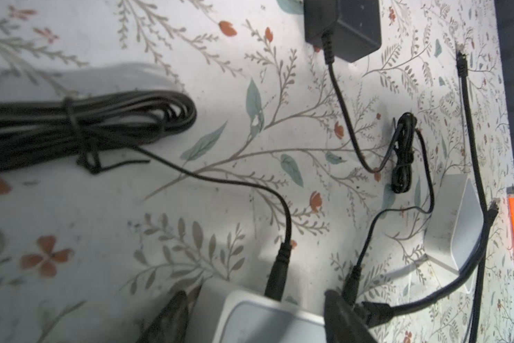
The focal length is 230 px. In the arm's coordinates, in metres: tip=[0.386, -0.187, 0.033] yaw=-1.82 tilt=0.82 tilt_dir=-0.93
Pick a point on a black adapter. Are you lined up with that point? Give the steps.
Black adapter: at (341, 9)
Going straight down, the gripper lands at: (252, 306)
Offset right in the image ≈ 0.057 m
Offset up in the image ≈ 0.142 m
Image right, in the arm's axes = (cos(yaw), sin(yaw)) = (cos(-1.82), sin(-1.82)) = (-0.247, -0.969)
Image up, in the arm's axes = (-sin(yaw), cos(yaw)) = (0.969, -0.247)
Move = offset right · image right + offset up · image up = 0.057 · (-0.247, -0.969) + 0.142 · (0.969, -0.247) = (0.124, -0.090) m
Goal = tip + move = (0.386, -0.187) + (0.124, -0.090) = (0.510, -0.277) m
Length of the move = √(0.124² + (-0.090)²) = 0.153 m
Lined up (within 0.02 m)? 0.153 ≥ 0.02, so no
